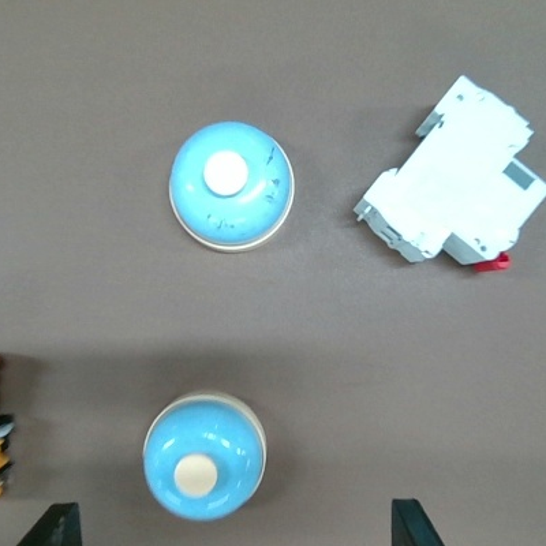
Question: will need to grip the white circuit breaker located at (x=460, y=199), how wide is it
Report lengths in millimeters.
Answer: 82 mm

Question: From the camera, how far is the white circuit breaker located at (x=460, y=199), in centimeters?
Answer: 24.3 cm

